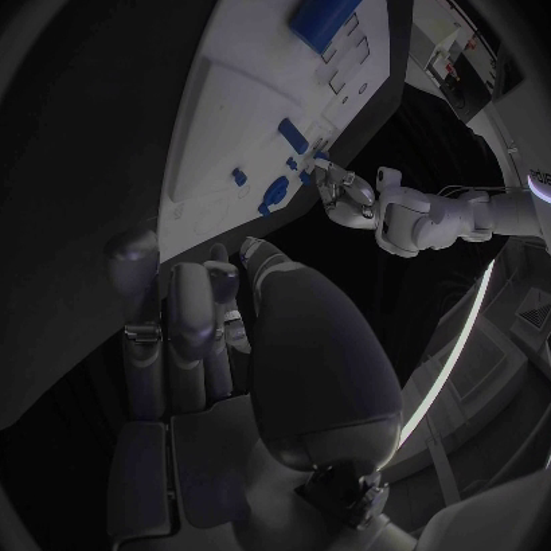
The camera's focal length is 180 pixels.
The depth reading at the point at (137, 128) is 9.0 centimeters.
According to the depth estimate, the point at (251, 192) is 29.5 centimeters from the camera.
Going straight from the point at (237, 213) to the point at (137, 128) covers 22.6 centimeters.
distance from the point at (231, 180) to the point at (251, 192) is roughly 9.7 centimeters
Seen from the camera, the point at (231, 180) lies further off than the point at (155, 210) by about 3.8 centimeters.
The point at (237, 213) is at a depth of 31.3 centimeters.
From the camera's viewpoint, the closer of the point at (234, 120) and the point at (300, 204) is the point at (234, 120).
